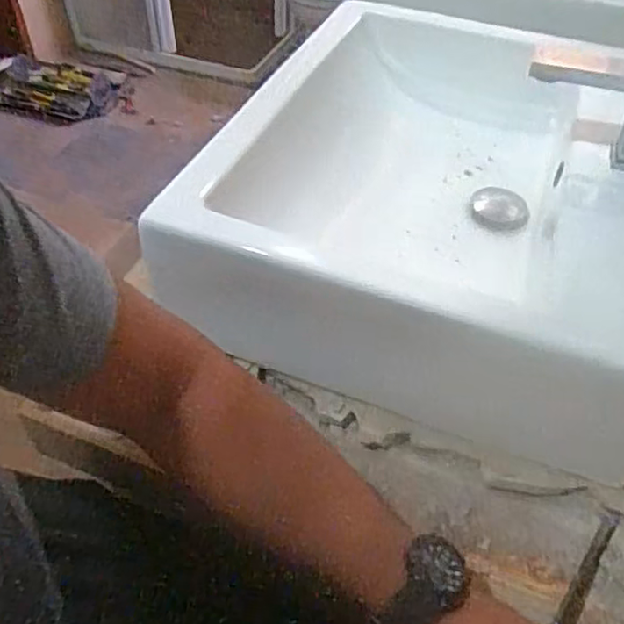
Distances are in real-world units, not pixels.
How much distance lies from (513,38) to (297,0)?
5.721 ft

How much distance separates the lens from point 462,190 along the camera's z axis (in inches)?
30.51

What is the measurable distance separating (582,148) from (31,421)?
0.649m

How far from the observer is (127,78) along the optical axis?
250.3 centimetres

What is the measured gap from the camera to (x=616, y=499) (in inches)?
22.06

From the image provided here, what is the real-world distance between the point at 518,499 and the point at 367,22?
2.160 feet

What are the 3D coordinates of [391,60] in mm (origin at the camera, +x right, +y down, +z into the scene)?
(116, -365, 876)

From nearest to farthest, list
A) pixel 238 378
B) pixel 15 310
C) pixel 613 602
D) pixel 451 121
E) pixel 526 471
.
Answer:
1. pixel 15 310
2. pixel 238 378
3. pixel 613 602
4. pixel 526 471
5. pixel 451 121

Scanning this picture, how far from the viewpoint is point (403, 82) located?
0.880 metres

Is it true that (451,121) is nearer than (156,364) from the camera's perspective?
No

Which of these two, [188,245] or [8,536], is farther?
[188,245]

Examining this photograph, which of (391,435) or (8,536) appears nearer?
(8,536)

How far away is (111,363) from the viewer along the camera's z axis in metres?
0.375

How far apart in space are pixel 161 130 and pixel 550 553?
7.263 ft

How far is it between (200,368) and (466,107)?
64.9cm

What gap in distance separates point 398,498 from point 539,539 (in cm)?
12.1

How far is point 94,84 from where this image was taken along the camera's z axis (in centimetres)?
246.3

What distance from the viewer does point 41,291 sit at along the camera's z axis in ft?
1.083

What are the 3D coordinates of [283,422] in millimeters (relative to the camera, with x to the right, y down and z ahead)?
(-20, 75, 438)

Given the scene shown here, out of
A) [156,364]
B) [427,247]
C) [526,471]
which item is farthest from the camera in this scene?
[427,247]

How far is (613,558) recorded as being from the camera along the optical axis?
0.530 meters

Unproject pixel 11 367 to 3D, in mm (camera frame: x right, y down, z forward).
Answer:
(-165, 30, 349)

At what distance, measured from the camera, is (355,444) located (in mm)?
593
